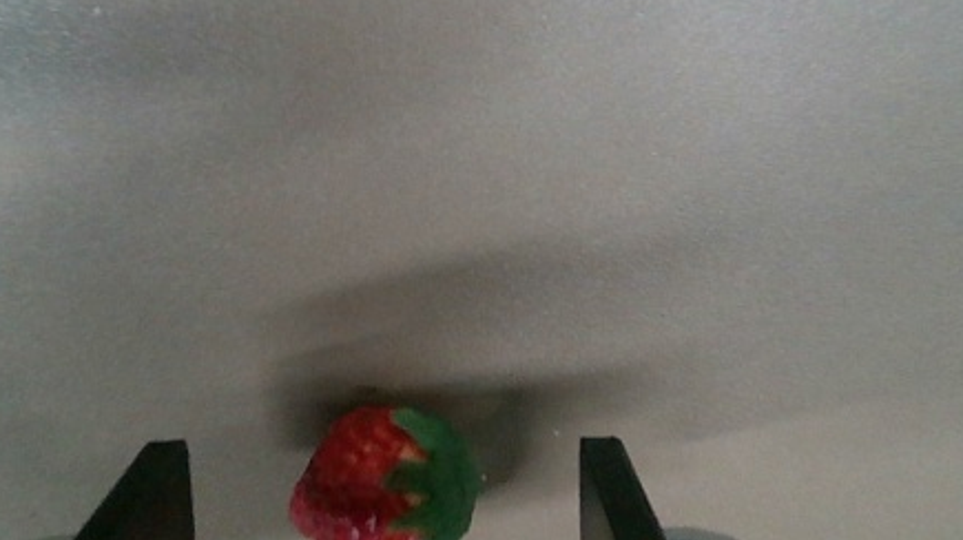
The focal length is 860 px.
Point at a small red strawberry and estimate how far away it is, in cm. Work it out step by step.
Pixel: (388, 485)
Edge pixels: (319, 450), (460, 538)
Size in pixels = √((460 - 319)² + (538 - 450)²) = 166 px
Actual size ≈ 3.1 cm
Depth = focal length · actual size / size in pixels = 860 · 3.1 / 166 = 16.1 cm
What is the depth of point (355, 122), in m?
0.159
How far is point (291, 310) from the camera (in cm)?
17.0
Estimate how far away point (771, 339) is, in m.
0.172
